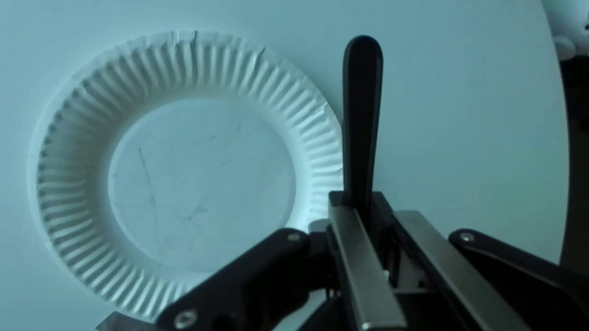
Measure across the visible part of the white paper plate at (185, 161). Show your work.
True span: about 21.3 cm
Edge pixels: (43, 235), (308, 81)
Span in pixels = sqrt((308 - 43)^2 + (235 - 81)^2) = 306 px
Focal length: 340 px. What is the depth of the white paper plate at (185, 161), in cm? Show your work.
Depth = focal length * true span / span in pixels = 340 * 21.3 / 306 = 23.7 cm
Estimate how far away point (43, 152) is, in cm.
21.9
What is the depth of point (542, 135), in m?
0.318
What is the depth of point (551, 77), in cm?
30.5
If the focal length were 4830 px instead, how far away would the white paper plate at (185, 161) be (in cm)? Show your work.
Depth = focal length * true span / span in pixels = 4830 * 21.3 / 306 = 336.2 cm
